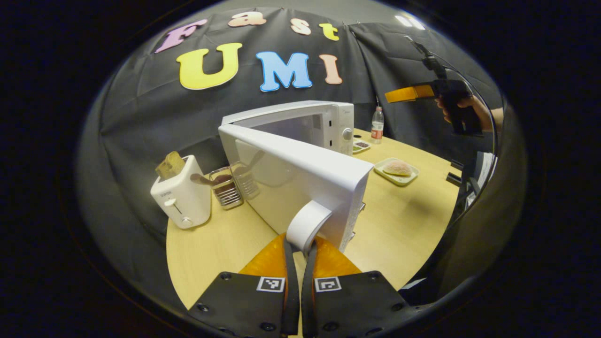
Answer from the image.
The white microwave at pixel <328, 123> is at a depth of 48.7 centimetres.
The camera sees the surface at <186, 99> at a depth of 44.9 centimetres.
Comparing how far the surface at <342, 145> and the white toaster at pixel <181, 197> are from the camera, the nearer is the white toaster at pixel <181, 197>.
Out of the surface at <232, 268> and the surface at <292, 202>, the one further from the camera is the surface at <232, 268>.
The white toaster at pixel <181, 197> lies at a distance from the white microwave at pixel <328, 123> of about 52.4 centimetres.
